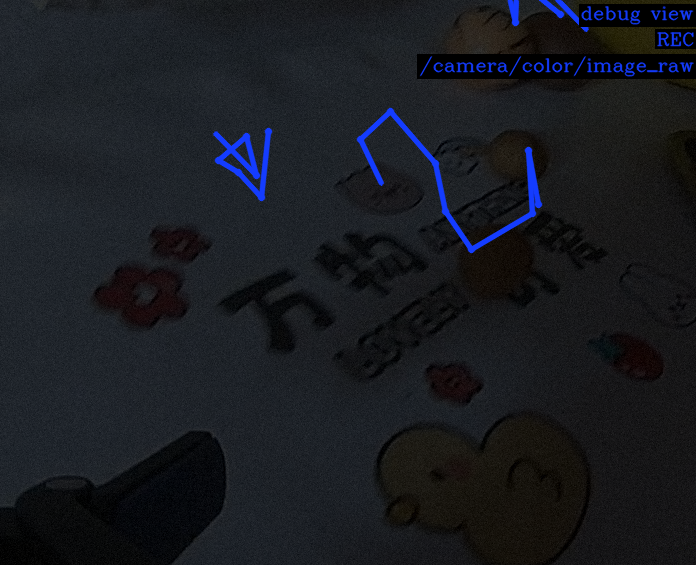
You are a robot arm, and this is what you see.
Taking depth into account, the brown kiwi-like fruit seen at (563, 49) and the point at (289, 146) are twenty-one centimetres apart.
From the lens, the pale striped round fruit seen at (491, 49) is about forty-one centimetres away.
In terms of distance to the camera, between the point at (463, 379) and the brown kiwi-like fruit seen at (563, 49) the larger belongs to the brown kiwi-like fruit seen at (563, 49).
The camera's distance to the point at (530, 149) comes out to thirty-four centimetres.
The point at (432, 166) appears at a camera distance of thirty-five centimetres.
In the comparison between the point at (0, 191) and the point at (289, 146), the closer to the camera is the point at (0, 191).
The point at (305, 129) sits thirty-five centimetres from the camera.
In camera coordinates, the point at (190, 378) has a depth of twenty-two centimetres.
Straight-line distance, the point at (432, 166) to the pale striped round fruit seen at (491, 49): eleven centimetres.
